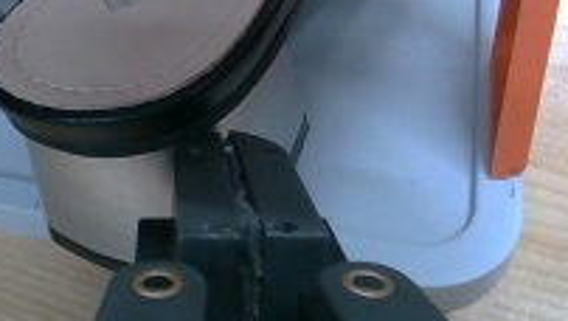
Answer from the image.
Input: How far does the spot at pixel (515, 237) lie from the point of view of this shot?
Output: approx. 13.6 centimeters
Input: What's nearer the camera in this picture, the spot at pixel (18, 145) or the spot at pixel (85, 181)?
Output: the spot at pixel (85, 181)
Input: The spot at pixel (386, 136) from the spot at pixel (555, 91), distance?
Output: approx. 5.1 centimeters
